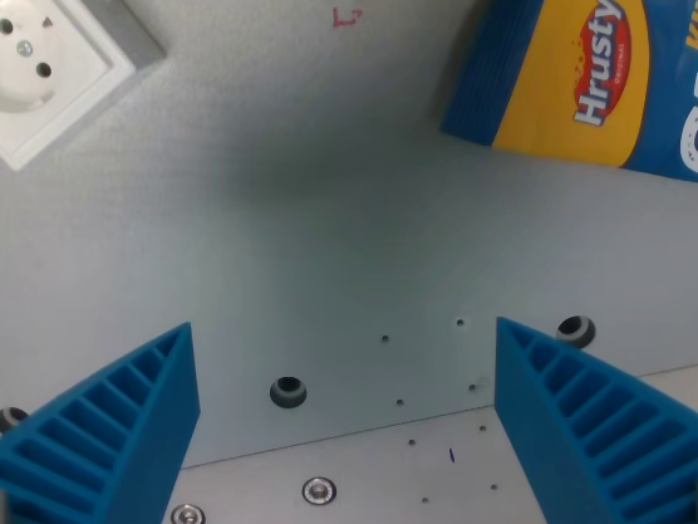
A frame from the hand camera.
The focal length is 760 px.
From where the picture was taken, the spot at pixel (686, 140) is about 0.37 m away.
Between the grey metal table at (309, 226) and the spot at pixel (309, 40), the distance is 0.10 m.
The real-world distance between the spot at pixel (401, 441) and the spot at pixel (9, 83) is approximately 0.30 m.
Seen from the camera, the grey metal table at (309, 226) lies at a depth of 0.41 m.
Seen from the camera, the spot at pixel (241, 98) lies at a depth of 0.38 m.
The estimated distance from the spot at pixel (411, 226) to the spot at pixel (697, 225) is 0.16 m.
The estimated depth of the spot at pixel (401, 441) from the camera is 0.48 m.
